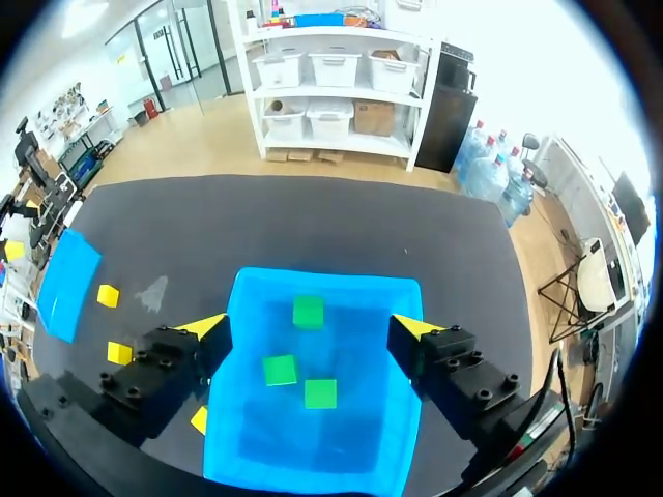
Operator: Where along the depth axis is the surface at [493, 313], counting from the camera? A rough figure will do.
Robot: 22 centimetres
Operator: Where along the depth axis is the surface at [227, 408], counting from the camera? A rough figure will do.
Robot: 14 centimetres
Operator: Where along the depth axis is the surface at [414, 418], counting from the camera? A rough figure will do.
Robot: 11 centimetres
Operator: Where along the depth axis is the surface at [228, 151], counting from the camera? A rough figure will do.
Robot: 167 centimetres
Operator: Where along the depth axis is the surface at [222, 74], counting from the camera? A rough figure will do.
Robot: 226 centimetres
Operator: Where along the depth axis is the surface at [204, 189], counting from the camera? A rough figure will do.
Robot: 37 centimetres
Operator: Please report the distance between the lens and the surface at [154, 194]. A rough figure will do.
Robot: 38 centimetres
